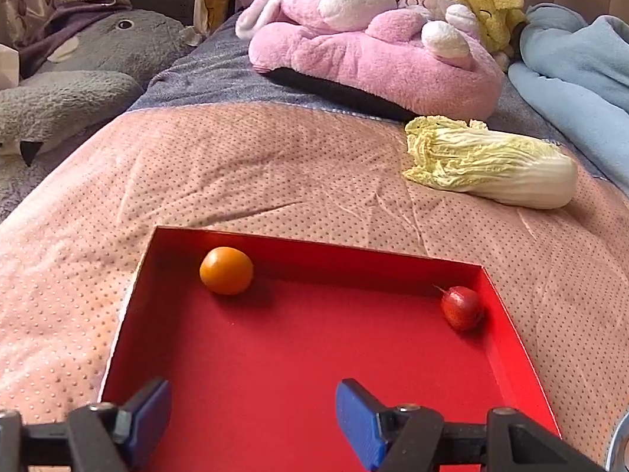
For reaching the pink plush toy @ (376, 41), does the small red fruit @ (462, 306) go up or down in the picture?
1. down
2. up
2. up
In the photo, is the grey plush toy @ (58, 89) further right or further left than the napa cabbage?
1. right
2. left
2. left
Looking at the picture, would you say the orange fruit @ (225, 270) is left or right of the grey plush toy @ (58, 89)?
1. right
2. left
1. right
camera frame: the location of the small red fruit @ (462, 306) relative to the orange fruit @ (225, 270), as left/right, up/down, forward/back distances?
1. right: 15.8 centimeters, down: 2.4 centimeters, forward: 0.6 centimeters
2. left: 15.8 centimeters, down: 2.4 centimeters, forward: 0.6 centimeters
3. left: 15.8 centimeters, up: 2.4 centimeters, forward: 0.6 centimeters
4. right: 15.8 centimeters, up: 2.4 centimeters, forward: 0.6 centimeters
1. right: 15.8 centimeters, down: 2.4 centimeters, forward: 0.6 centimeters
